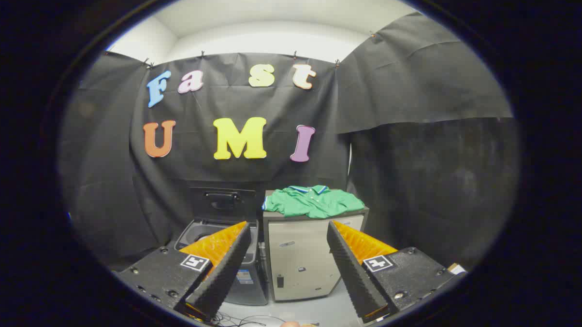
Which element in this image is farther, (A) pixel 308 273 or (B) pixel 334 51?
(B) pixel 334 51

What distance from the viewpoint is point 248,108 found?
37.91 inches

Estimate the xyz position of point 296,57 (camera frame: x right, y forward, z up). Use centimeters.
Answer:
(4.1, 100.0, 101.7)

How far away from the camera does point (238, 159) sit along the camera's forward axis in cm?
98.3

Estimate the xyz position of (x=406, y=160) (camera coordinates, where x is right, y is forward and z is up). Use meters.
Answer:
(0.595, 0.637, 0.017)

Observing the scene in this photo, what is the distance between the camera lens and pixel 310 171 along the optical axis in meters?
1.11

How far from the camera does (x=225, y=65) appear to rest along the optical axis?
87.3cm

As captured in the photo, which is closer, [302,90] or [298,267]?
[298,267]

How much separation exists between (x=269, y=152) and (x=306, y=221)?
25.44 inches

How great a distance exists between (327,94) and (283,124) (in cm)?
47.0

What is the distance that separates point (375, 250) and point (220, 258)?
104mm

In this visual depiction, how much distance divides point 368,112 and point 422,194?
606 millimetres

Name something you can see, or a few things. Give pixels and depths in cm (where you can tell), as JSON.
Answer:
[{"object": "black cloth wall", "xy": [99, 180]}, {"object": "pale floor", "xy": [311, 312]}, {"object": "pale cabinet", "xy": [300, 258], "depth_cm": 53.0}, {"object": "washing machine", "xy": [253, 288]}]

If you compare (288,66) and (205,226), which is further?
(288,66)

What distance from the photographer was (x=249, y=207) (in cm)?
74.0

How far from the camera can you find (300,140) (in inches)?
42.11

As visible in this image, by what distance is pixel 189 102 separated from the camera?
0.85 m

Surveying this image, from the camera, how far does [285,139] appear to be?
1.04m
